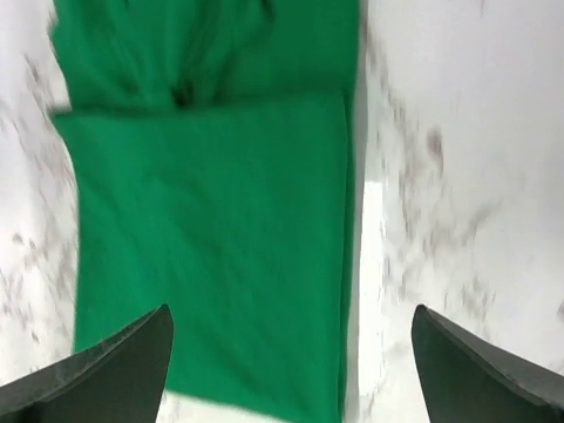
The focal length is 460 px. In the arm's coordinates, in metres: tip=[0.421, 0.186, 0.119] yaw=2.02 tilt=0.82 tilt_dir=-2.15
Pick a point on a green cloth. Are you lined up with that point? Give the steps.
Green cloth: at (206, 129)
Going straight down, the gripper lands at: (388, 263)
Offset right in the picture ≈ -0.105 m
Offset up in the picture ≈ 0.070 m
Picture right, in the arm's axes = (cos(yaw), sin(yaw)) = (cos(2.02), sin(2.02)) = (-0.434, 0.901)
Picture up, in the arm's axes = (-sin(yaw), cos(yaw)) = (-0.901, -0.434)
Move = offset right · picture right + offset up · picture up = -0.105 · (-0.434, 0.901) + 0.070 · (-0.901, -0.434) = (-0.018, -0.125) m
New position = tip + move = (0.421, 0.186) + (-0.018, -0.125) = (0.403, 0.061) m
Length of the move = √((-0.018)² + (-0.125)²) = 0.126 m
Lined up (within 0.02 m)? 0.126 ≥ 0.02, so no
